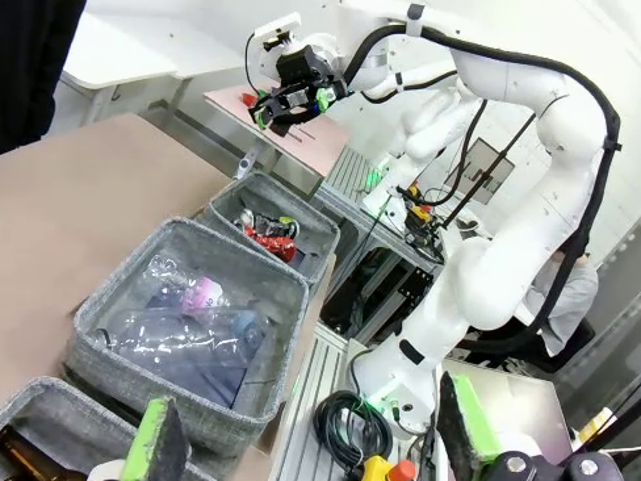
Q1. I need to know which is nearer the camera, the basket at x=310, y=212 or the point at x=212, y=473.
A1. The point at x=212, y=473

